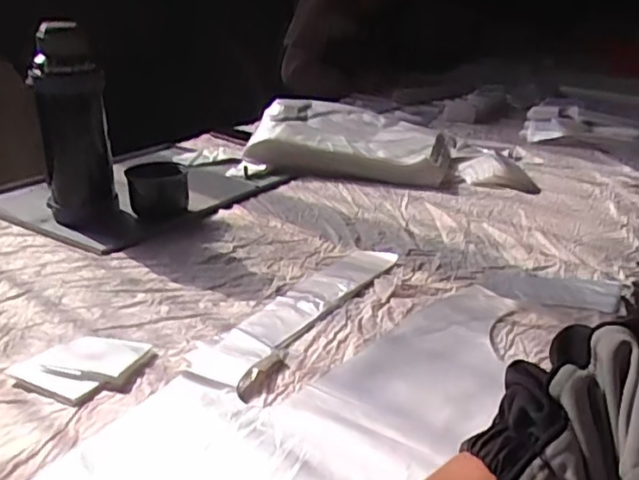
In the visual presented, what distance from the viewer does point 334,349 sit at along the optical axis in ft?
1.990

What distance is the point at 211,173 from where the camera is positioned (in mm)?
1135

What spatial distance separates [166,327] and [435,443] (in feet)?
1.014

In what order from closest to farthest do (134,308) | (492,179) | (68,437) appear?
1. (68,437)
2. (134,308)
3. (492,179)

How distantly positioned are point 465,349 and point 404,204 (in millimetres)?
423

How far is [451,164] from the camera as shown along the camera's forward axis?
3.745 ft

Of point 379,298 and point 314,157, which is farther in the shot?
point 314,157

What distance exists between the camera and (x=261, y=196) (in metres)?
1.012

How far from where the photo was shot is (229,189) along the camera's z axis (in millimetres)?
1102

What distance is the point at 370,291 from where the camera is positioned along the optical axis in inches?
28.17

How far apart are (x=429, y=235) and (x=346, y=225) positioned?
4.81 inches

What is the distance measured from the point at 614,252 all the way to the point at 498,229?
164 mm

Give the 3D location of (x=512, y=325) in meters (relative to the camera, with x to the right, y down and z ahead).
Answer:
(0.207, 0.092, 0.650)

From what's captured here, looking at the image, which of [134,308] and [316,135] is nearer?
[134,308]

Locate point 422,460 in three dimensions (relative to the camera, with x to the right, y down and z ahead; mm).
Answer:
(79, 167, 463)

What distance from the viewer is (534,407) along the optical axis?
305 millimetres

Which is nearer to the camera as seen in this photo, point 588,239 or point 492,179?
point 588,239

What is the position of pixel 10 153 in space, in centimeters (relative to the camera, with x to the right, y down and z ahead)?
(-83.4, -23.5, 169.5)

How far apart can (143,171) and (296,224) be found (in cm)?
23.4

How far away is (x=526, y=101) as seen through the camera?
2.125 metres

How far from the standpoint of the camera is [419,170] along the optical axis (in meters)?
1.094

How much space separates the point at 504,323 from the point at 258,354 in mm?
268

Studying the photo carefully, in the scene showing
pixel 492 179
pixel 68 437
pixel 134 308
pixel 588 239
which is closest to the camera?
pixel 68 437
